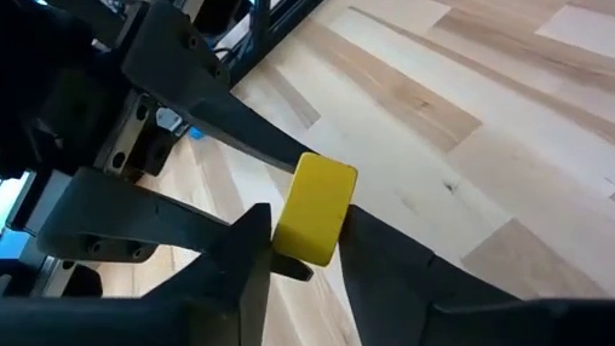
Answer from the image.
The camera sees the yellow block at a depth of 0.10 meters.
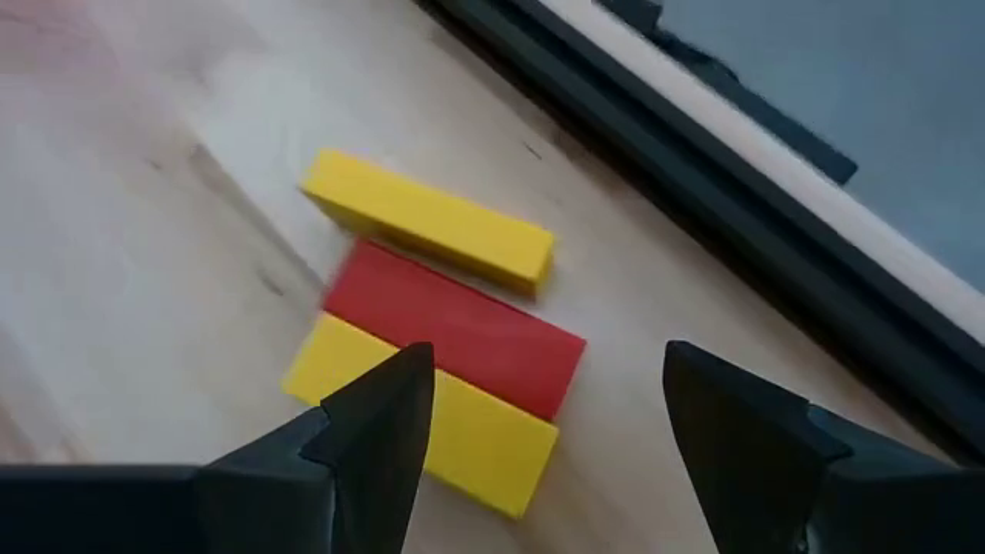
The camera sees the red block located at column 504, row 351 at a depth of 0.14 meters.
